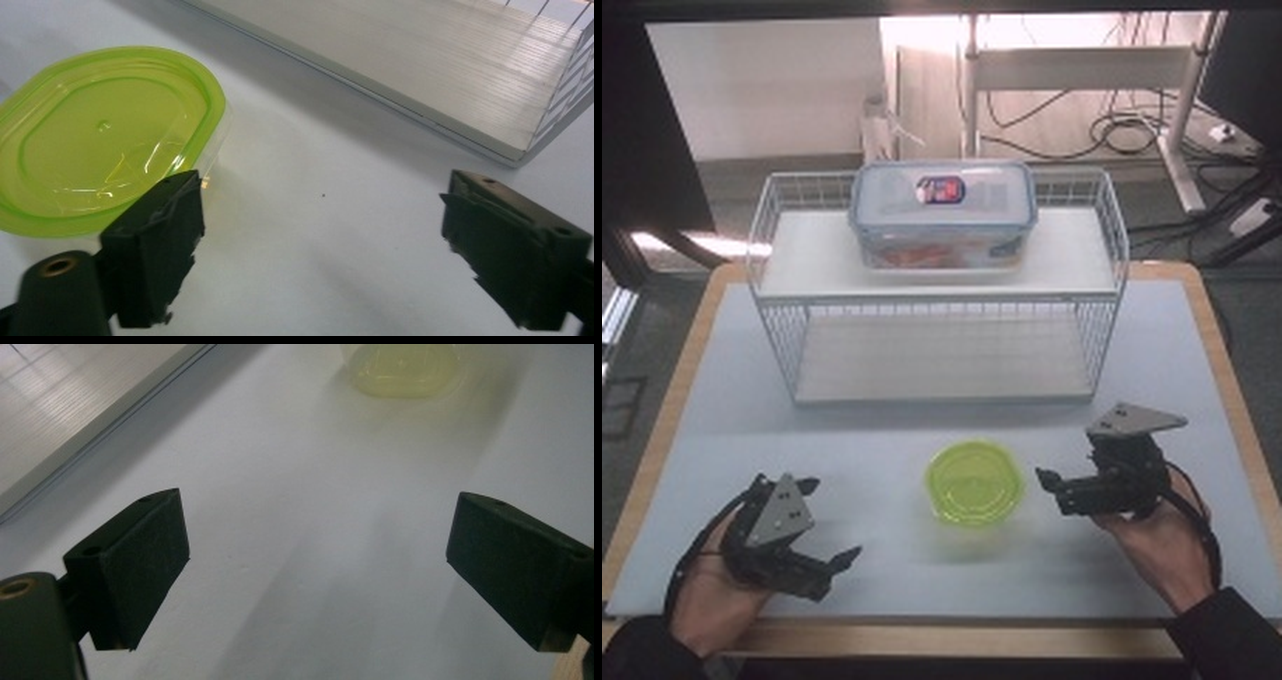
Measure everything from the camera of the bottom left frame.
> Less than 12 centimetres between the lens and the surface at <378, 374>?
no
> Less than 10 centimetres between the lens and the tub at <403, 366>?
no
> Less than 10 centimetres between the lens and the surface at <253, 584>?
no
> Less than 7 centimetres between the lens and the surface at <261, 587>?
no
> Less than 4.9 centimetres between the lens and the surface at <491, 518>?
no
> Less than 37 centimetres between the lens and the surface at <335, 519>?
yes
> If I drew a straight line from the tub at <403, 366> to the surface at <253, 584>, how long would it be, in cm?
approximately 17.1 centimetres
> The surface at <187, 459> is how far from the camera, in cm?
approximately 18.7 centimetres
